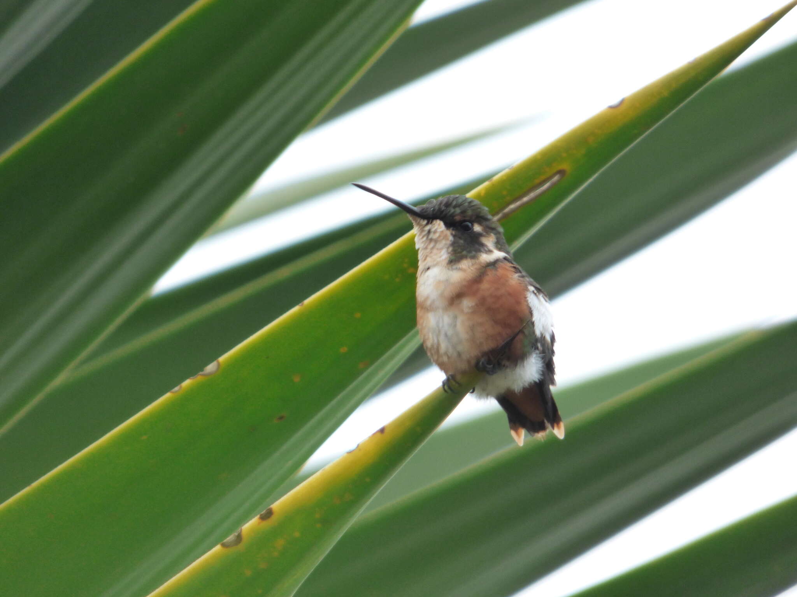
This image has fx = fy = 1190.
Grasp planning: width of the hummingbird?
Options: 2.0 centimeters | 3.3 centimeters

3.3 centimeters

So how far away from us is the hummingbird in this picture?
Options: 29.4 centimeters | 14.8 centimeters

29.4 centimeters

